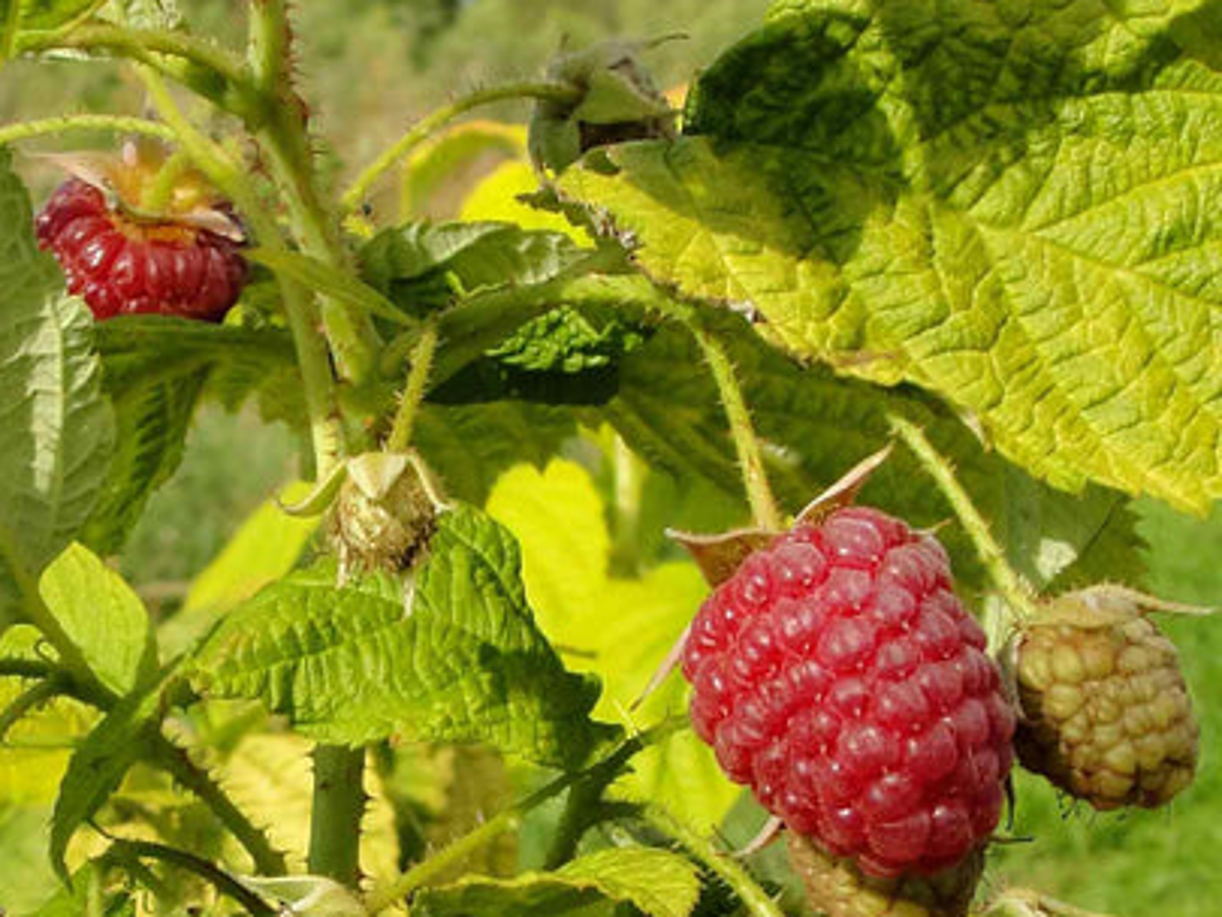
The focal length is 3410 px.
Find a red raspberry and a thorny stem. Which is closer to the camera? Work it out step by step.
Red raspberry: at (855, 695), depth ≈ 21.3 cm
Thorny stem: at (279, 79), depth ≈ 23.7 cm
Comparison: 21.3 < 23.7
Answer: red raspberry
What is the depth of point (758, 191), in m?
0.24
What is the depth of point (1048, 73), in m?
0.24
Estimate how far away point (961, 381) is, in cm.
23.5
